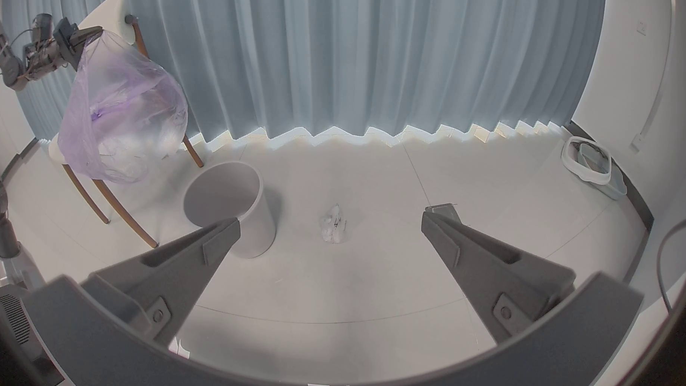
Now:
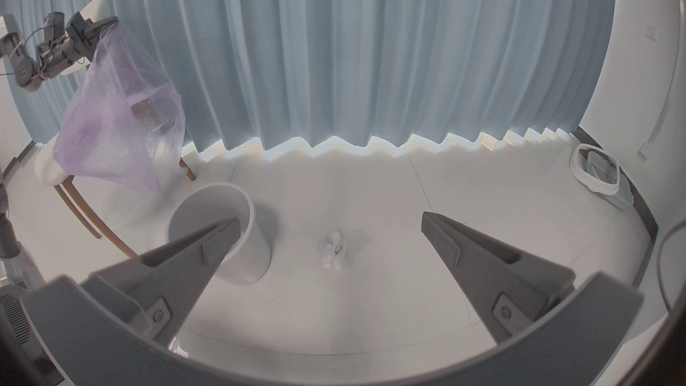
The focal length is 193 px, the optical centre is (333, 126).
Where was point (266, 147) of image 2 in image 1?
[271, 136]
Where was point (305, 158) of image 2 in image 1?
[306, 146]
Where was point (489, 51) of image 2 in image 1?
[477, 47]
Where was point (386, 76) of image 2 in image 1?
[381, 70]
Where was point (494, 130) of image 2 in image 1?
[486, 122]
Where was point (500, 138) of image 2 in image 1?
[491, 130]
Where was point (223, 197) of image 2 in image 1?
[234, 175]
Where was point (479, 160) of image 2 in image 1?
[470, 149]
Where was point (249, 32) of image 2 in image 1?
[257, 29]
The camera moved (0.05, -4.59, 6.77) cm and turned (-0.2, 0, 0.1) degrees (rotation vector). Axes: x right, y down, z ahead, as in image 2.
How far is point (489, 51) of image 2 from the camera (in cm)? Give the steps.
Match in image 1: (477, 47)
Lens distortion: too large to triangulate
Estimated depth ≈ 58.6 cm
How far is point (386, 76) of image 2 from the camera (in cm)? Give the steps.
Match in image 1: (381, 70)
Lens distortion: small
With the camera's turn undone = (381, 70) rotated by (0.2, 0, -0.1) degrees = (381, 69)
Shift in y = 69 - 76 = -7 px, too small to triangulate
Estimated depth ≈ 69.3 cm
